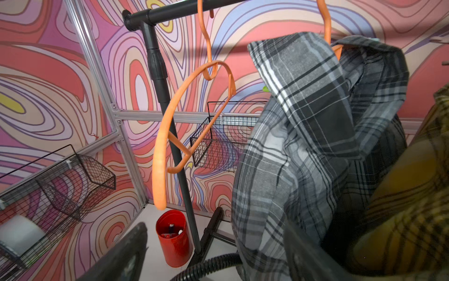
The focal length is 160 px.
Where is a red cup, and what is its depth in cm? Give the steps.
Location: (176, 246)
Edge pixels: (160, 243), (188, 234)
Apparent span = sqrt((188 - 160)**2 + (243 - 234)**2) = 29 px
Real span ~ 9.4 cm
Distance from the camera = focal length * real span / apparent span = 160 * 9.4 / 29 = 51.9 cm
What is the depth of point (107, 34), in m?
0.545
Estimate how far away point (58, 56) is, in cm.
49.4
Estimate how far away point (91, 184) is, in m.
0.598
